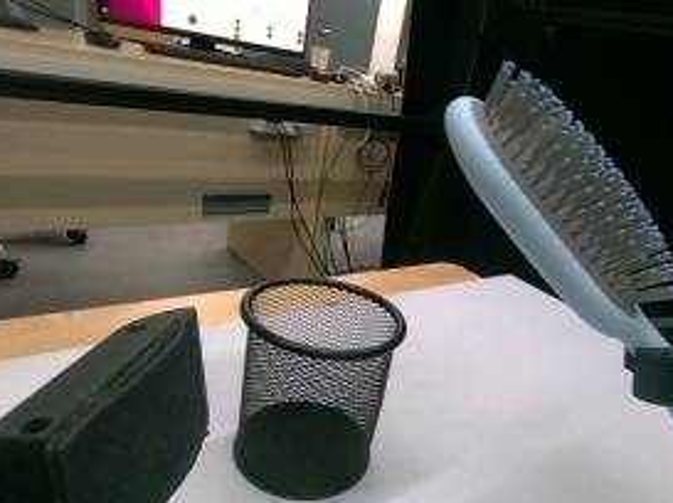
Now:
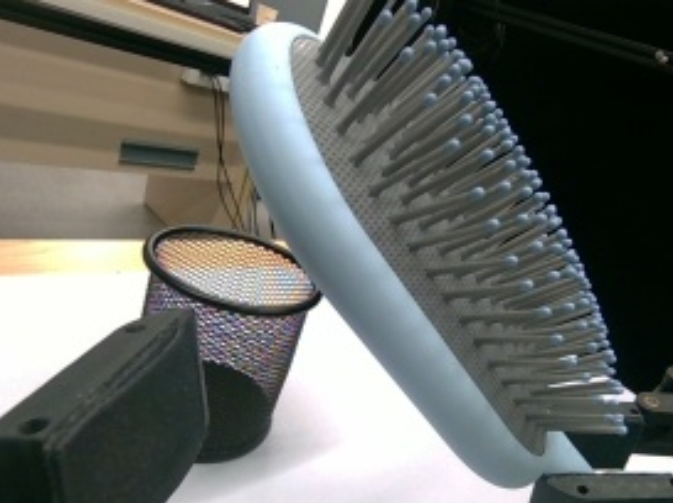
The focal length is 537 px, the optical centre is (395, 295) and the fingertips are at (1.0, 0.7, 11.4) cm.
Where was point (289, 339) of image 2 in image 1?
[379, 378]
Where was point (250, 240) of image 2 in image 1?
[333, 285]
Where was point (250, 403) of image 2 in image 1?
[350, 439]
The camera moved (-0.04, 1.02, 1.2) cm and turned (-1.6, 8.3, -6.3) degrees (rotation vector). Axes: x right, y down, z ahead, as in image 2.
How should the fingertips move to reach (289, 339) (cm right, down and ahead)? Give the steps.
In image 1: (379, 378)
Lens distortion: small, but the point shifts too little to triangulate reliably
Depth ≈ 27.5 cm
Right of the camera = (x − centre x) × depth ÷ focal length = (289 − 395) × 27.5 ÷ 537 = -5.4 cm
Down from the camera = (y − centre y) × depth ÷ focal length = (339 − 295) × 27.5 ÷ 537 = 2.3 cm
Offset = (right, down, depth) − fingertips = (-5.4, 2.3, 27.5) − (1.0, 0.7, 11.4) = (-6.4, 1.6, 16.1) cm
If I closed now, would that point be between the fingertips? no
